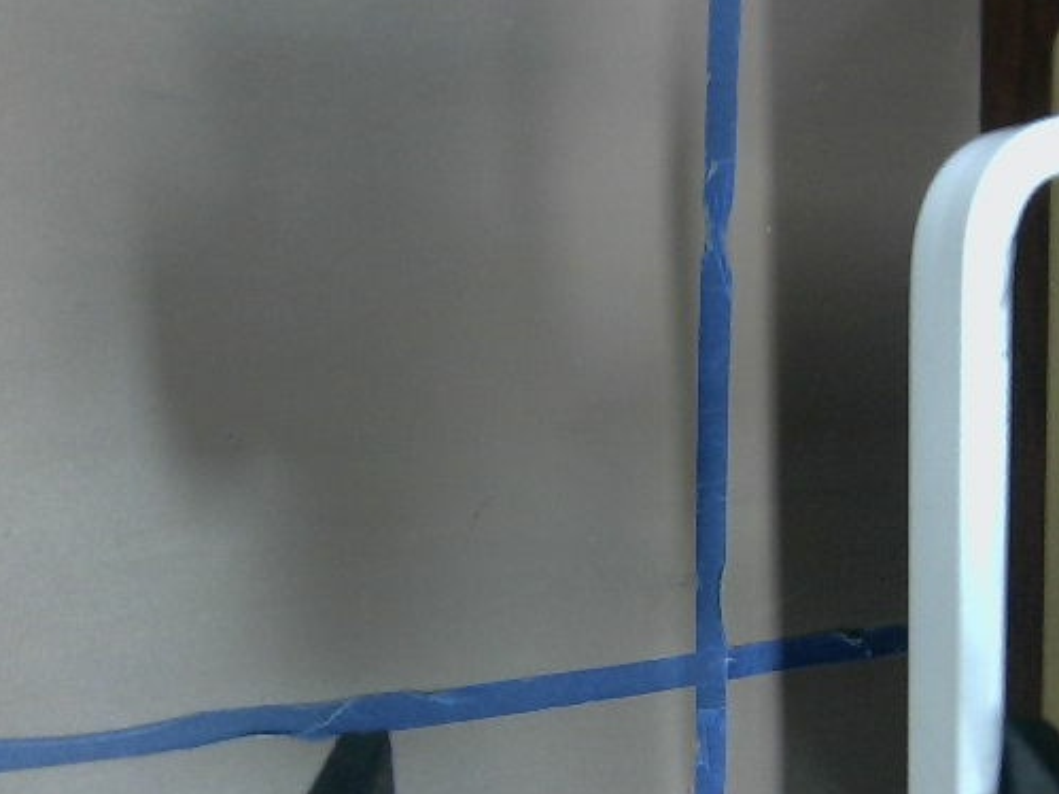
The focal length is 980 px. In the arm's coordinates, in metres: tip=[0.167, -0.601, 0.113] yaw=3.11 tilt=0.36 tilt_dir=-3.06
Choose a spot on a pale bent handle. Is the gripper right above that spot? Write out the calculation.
Pale bent handle: pixel (977, 198)
Where the gripper would land: (504, 574)
Error right in the picture ~ 0.039 m
Error up in the picture ~ 0.086 m
Picture right, in the arm's axes = (cos(yaw), sin(yaw)) = (cos(3.11), sin(3.11)) = (-1.000, 0.032)
Picture up, in the arm's axes = (-sin(yaw), cos(yaw)) = (-0.032, -1.000)
Move = error right * picture right + error up * picture up = 0.039 * (-1.000, 0.032) + 0.086 * (-0.032, -1.000) = (-0.042, -0.085) m
Target = tip + move = (0.167, -0.601) + (-0.042, -0.085) = (0.125, -0.686) m
Length of the move = sqrt((-0.042)**2 + (-0.085)**2) = 0.095 m
Lined up (within 0.02 m)? 0.095 >= 0.02, so no
